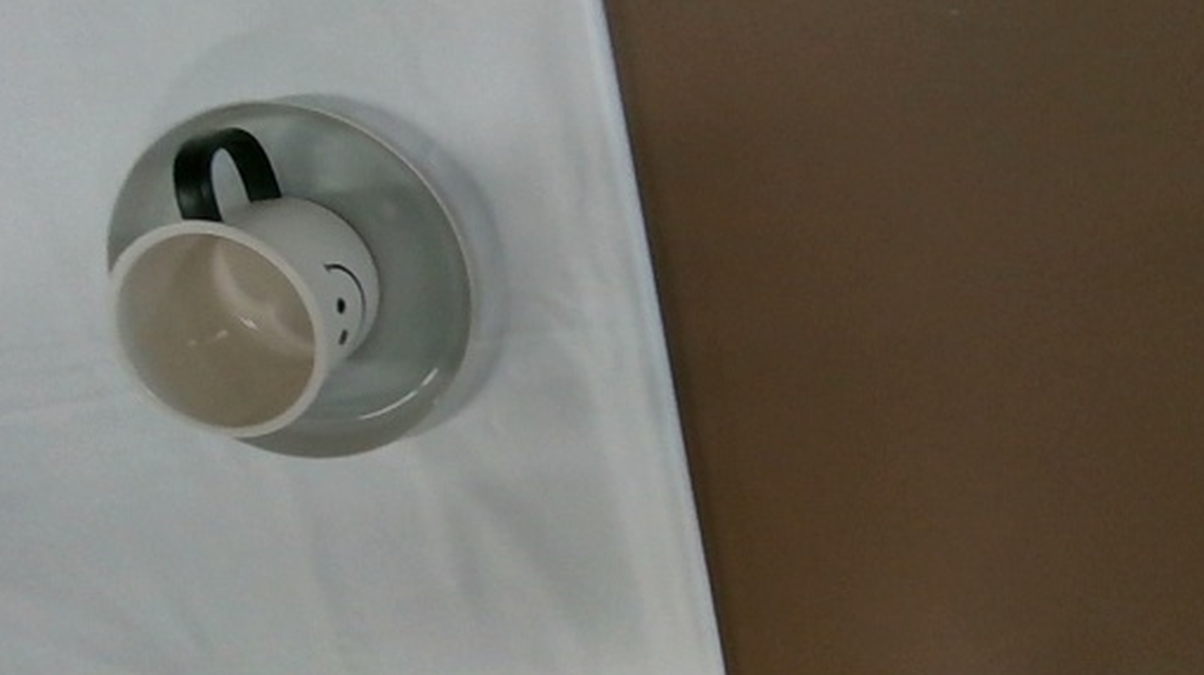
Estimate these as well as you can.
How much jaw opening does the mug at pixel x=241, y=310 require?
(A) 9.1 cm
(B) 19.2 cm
(A)
